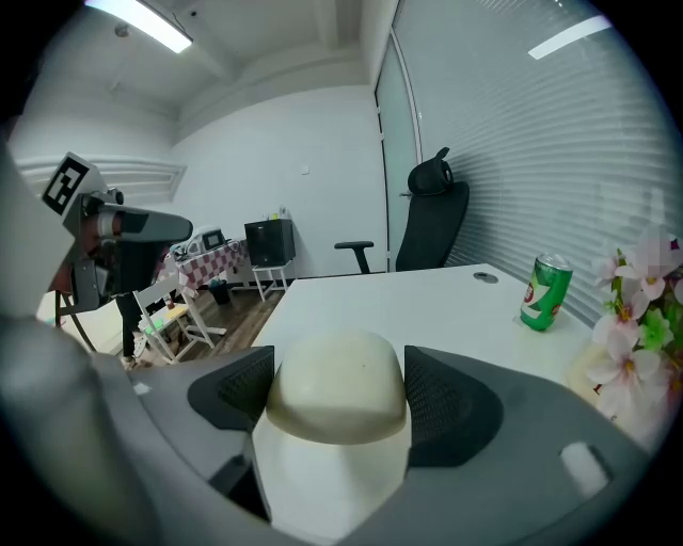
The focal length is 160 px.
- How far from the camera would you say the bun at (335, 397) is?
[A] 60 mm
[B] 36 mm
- A
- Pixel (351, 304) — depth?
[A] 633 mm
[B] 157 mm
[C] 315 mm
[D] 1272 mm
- C
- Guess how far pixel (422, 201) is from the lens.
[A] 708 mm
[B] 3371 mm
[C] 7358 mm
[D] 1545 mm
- A
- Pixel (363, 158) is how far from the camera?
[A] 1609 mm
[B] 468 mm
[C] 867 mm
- A
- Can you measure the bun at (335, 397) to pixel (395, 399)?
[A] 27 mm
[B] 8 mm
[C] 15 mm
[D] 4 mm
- A
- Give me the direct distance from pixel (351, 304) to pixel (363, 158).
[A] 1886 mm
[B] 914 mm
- A
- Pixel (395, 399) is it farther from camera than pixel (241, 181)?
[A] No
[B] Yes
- A
